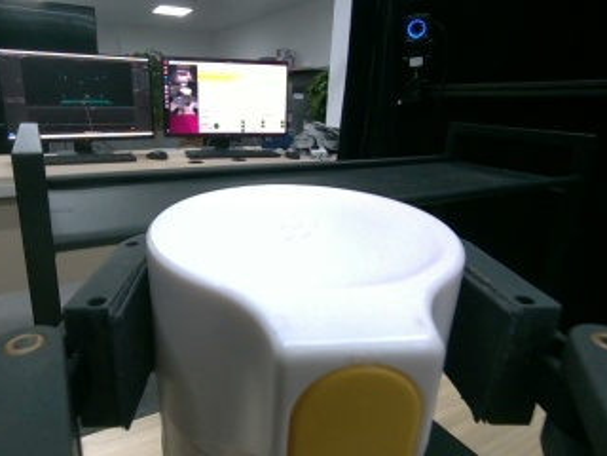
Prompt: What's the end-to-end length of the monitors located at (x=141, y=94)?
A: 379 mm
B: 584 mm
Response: B

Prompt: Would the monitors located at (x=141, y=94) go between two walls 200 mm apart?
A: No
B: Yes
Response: A

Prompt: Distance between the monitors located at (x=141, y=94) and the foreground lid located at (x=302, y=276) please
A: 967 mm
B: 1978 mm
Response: B

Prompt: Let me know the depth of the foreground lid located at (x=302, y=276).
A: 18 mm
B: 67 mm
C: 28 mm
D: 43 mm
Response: B

